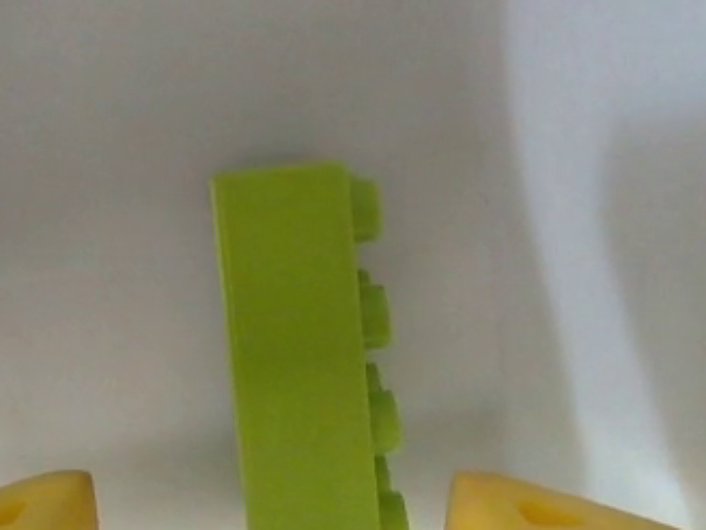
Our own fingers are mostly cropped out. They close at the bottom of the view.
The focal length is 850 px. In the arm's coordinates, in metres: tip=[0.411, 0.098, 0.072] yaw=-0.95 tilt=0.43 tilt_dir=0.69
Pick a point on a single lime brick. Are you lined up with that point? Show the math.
Single lime brick: at (308, 391)
Where the gripper would land: (277, 437)
Error right in the image ~ 0.004 m
Error up in the image ~ 0.007 m
Image right, in the arm's axes = (cos(yaw), sin(yaw)) = (cos(-0.95), sin(-0.95)) = (0.582, -0.813)
Image up, in the arm's axes = (-sin(yaw), cos(yaw)) = (0.813, 0.582)
Move = error right * image right + error up * image up = 0.004 * (0.582, -0.813) + 0.007 * (0.813, 0.582) = (0.008, 0.001) m
New position = tip + move = (0.411, 0.098) + (0.008, 0.001) = (0.419, 0.099) m
Distance to move = sqrt(0.008**2 + 0.001**2) = 0.008 m
Lined up (within 0.02 m)? 0.008 < 0.02, so yes
